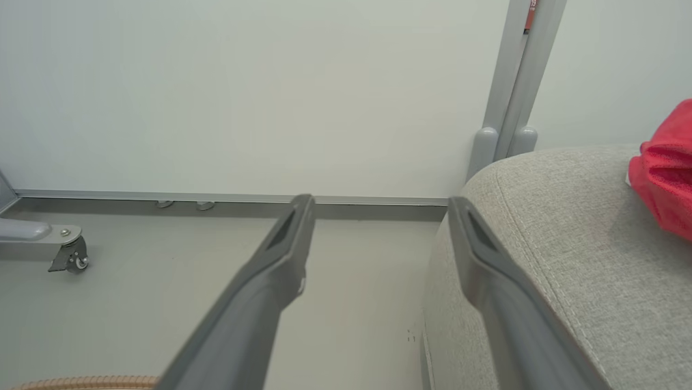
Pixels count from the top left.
Determine the distance from the point at 504,230 to the caster at 72,253. Report lengths in millimeters. Leave out the unit.
Answer:
735
Let me know the depth of the point at 504,230. Report lengths in millimeters. Leave out the unit.
Answer:
253
Tell me which of the caster at 72,253 and the seat at 580,287 is more distant from the lens.
Answer:
caster
Hey, which is nearer the camera, the point at 395,144 or the point at 565,209?
Answer:
point at 565,209
I need the actual distance from the seat at 580,287 to the point at 40,336, not the on-screen one. Report lengths in millimeters. Leave out the unit.
Answer:
752
I'd like the distance from the camera to the point at 649,343. Report lengths in millimeters. Leave out the unit.
Answer:
149
